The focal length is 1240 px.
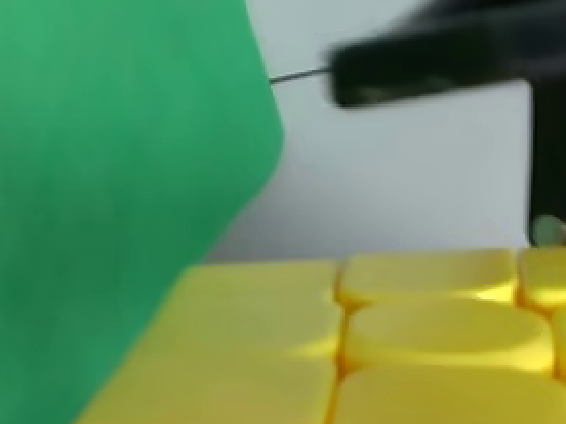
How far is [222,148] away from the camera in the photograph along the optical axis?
68.8cm

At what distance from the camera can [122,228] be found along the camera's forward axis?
59.0 centimetres

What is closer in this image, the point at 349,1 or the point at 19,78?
the point at 19,78

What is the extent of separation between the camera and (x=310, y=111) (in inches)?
29.76

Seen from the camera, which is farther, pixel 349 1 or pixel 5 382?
pixel 349 1

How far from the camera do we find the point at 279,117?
0.756m

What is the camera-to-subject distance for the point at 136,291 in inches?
23.38

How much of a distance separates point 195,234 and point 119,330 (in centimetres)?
8.9

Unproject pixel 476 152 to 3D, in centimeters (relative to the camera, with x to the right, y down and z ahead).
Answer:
(11.7, -3.6, 74.7)

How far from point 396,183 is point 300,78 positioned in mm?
89

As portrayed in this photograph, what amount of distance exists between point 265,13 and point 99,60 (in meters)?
0.164

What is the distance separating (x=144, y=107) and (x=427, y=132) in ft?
0.659

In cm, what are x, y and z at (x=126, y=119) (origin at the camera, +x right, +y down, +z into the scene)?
(-7.5, -4.4, 60.3)

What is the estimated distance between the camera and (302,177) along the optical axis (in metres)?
0.773

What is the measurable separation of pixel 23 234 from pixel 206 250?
151 mm

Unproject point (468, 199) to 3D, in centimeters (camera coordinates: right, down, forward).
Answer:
(11.4, -0.8, 76.3)

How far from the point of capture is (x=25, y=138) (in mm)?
535

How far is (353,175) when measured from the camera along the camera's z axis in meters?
0.770

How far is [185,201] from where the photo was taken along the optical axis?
0.645 m

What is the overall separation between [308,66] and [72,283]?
0.248 metres
